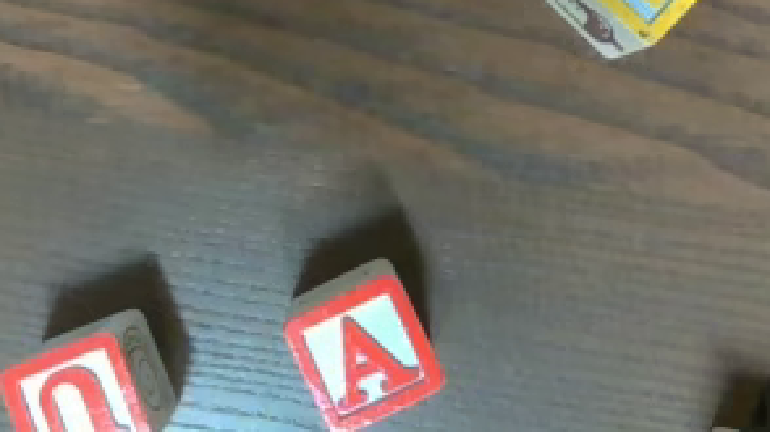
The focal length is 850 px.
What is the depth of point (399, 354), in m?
0.198
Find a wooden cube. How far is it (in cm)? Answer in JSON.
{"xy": [90, 394], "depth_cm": 19.9}
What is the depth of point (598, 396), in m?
0.227
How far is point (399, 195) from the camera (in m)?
0.230
